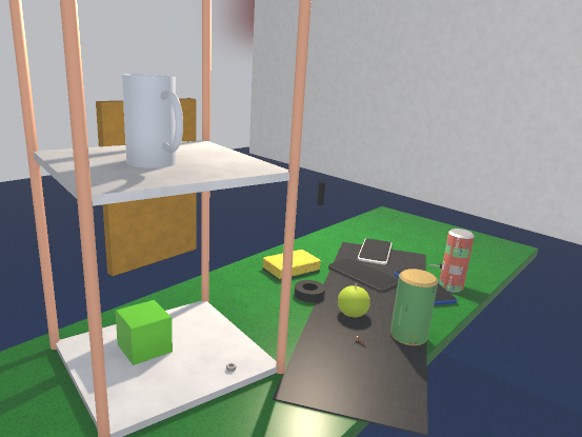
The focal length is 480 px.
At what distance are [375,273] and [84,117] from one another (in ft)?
2.590

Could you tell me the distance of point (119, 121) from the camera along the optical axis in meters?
2.672

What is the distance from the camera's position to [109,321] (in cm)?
86.5

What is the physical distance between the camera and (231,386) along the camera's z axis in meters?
0.701

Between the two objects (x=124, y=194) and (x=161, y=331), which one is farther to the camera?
(x=161, y=331)

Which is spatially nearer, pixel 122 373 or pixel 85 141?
pixel 85 141

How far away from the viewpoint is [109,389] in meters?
0.674

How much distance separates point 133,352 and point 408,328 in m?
0.458

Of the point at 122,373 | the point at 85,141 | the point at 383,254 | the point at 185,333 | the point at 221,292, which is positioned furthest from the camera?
the point at 383,254

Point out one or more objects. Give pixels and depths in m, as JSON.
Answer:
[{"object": "can", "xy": [456, 259], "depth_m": 1.042}, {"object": "phone", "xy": [375, 252], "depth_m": 1.235}, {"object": "sponge", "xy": [300, 264], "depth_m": 1.082}, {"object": "mug", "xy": [152, 120], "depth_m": 0.605}]

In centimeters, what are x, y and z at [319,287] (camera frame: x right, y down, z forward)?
(5.9, 14.4, 99.9)

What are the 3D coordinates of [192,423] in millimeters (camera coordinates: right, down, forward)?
(-133, 275, 642)

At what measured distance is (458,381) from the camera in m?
2.150

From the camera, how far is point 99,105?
2.580 m

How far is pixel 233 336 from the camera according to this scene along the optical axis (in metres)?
0.821

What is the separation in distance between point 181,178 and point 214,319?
36.7 cm

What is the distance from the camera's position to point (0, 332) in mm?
2269
